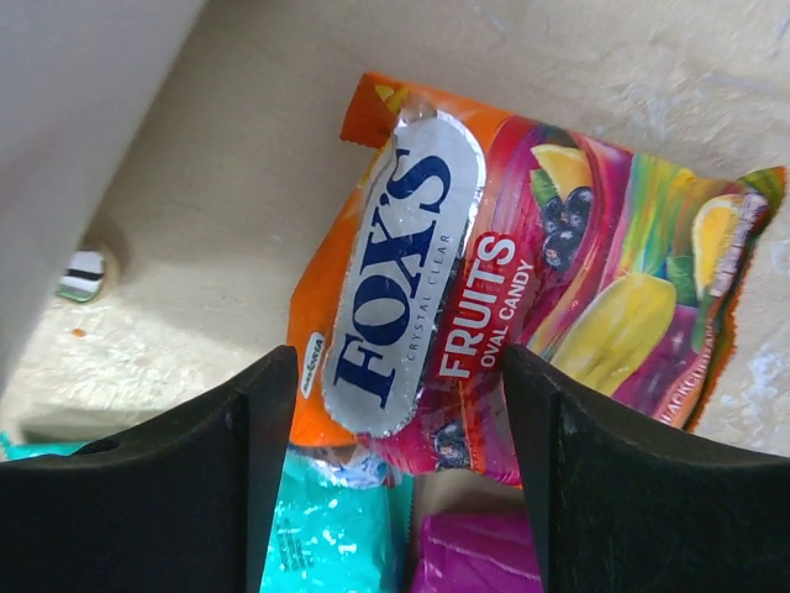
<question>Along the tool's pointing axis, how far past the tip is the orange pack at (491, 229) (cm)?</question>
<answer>1.7 centimetres</answer>
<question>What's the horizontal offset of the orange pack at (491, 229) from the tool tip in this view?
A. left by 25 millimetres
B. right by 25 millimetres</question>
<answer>B. right by 25 millimetres</answer>
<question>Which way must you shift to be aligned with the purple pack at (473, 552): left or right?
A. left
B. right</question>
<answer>B. right</answer>
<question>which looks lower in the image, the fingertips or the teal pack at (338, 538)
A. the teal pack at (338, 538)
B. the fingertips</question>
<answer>A. the teal pack at (338, 538)</answer>
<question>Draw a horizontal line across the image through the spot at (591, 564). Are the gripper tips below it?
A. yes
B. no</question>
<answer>B. no</answer>
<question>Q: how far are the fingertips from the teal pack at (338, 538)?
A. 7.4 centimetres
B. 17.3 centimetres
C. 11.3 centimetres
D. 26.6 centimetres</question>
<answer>A. 7.4 centimetres</answer>
